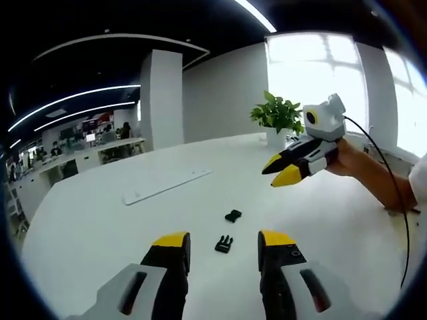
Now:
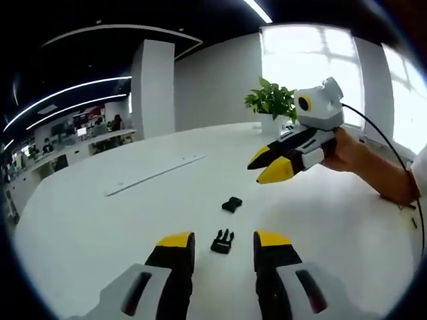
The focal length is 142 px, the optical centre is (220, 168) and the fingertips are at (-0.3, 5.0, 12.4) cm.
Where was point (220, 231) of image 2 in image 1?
[222, 236]
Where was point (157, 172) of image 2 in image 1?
[170, 185]
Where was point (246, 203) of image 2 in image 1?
[245, 214]
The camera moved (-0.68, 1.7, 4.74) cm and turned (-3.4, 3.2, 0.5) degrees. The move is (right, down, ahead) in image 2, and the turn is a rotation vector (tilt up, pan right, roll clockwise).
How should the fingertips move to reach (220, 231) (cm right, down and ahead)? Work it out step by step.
In image 1: (222, 236)
Lens distortion: small
With the camera's turn undone = (222, 236) rotated by (3.4, -3.2, -0.5) degrees = (215, 226)
Parallax in x = 215 - 220 = -5 px, too small to triangulate
Depth ≈ 15.7 cm
Right of the camera ≈ 0.0 cm
Down from the camera ≈ 7.5 cm
Offset = (right, down, depth) - fingertips = (0.0, 7.5, 15.7) - (-0.3, 5.0, 12.4) = (0.3, 2.5, 3.3) cm
Would the fingertips close on that exact spot? no
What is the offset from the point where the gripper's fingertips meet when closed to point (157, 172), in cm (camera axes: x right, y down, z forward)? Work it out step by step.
In image 1: (170, 185)
Lens distortion: small
With the camera's turn undone = (170, 185) rotated by (3.4, -3.2, -0.5) degrees = (161, 177)
Parallax in y = 177 - 172 = 5 px, too small to triangulate
Depth ≈ 32.9 cm
Right of the camera ≈ -15.5 cm
Down from the camera ≈ 1.0 cm
Offset = (right, down, depth) - fingertips = (-15.5, 1.0, 32.9) - (-0.3, 5.0, 12.4) = (-15.2, -4.0, 20.5) cm
Would the fingertips close on that exact spot? no
